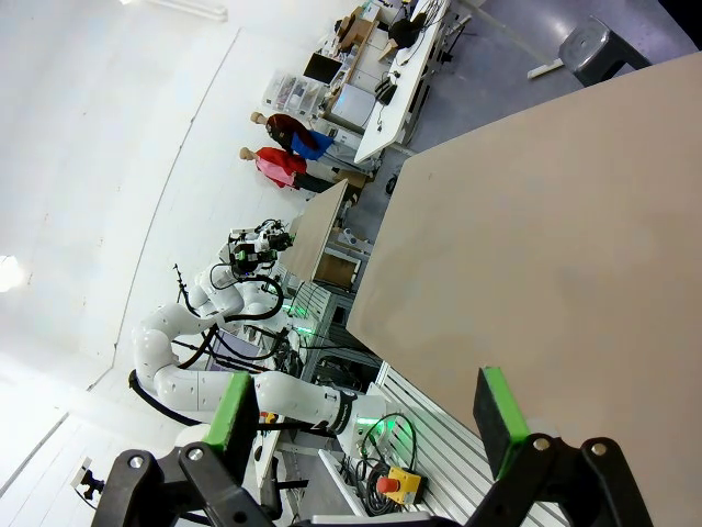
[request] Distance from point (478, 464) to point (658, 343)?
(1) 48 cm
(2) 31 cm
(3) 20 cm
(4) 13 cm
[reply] 1
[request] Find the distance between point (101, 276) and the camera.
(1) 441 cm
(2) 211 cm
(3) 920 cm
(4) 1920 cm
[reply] 1
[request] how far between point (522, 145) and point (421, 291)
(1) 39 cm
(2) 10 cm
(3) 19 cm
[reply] 1
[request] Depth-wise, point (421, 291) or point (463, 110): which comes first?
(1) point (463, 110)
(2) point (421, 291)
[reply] 2
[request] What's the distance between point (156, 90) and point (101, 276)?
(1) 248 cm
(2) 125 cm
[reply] 1
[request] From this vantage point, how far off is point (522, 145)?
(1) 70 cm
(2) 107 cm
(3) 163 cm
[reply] 1
